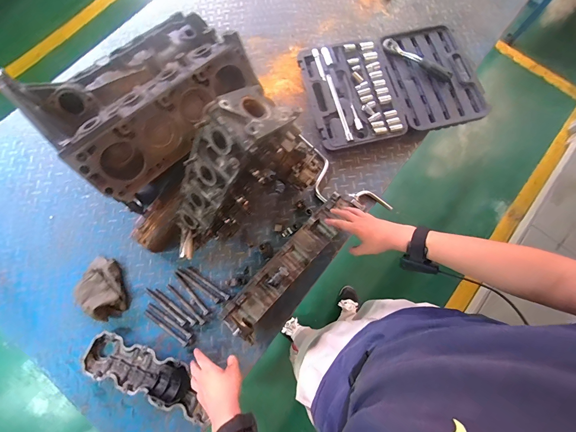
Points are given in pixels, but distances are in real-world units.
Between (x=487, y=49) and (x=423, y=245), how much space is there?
0.92 metres

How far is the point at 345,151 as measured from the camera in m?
0.91

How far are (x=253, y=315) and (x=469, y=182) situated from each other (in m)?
1.70

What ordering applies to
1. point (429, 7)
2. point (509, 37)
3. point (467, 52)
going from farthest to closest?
1. point (509, 37)
2. point (429, 7)
3. point (467, 52)

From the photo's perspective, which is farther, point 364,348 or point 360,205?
point 360,205

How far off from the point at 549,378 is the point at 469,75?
104.8cm

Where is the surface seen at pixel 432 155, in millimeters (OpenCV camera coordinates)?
(855, -358, 1686)

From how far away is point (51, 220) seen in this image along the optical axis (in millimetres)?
840

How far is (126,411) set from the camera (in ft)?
2.29

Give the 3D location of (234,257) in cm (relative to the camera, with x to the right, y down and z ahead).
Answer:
(-15.3, 11.8, 81.0)

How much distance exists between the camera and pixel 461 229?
1820 mm

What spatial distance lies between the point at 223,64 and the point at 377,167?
0.55 meters

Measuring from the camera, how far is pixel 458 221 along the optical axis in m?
1.81

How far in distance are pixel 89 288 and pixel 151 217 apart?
244 mm

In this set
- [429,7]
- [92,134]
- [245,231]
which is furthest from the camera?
[429,7]

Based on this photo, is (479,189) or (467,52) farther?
(479,189)

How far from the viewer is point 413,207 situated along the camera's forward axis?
5.843 feet

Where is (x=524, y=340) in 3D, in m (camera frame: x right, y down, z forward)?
(0.227, 0.120, 0.274)

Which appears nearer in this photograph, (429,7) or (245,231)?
(245,231)

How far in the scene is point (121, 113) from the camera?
561mm

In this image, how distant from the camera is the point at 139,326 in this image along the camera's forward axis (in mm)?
755

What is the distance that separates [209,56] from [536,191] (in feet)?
5.98

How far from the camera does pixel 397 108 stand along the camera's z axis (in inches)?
36.65
